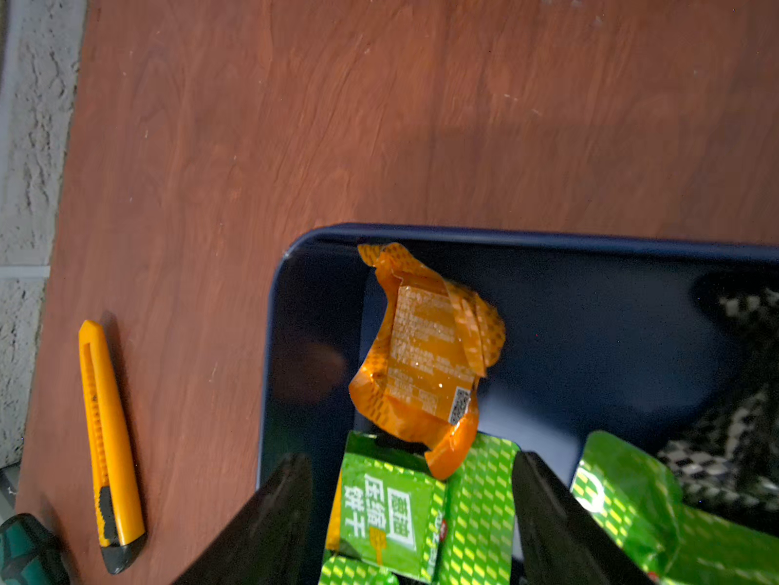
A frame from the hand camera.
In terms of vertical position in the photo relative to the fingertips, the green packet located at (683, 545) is further down.
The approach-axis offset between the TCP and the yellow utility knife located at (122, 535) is 0.056m.
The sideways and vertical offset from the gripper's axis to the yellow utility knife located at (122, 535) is 0.186m to the left and 0.132m down.
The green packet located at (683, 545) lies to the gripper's right.
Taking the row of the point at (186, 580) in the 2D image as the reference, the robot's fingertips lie above it.
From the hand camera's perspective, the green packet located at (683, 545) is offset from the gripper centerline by 0.004m down.
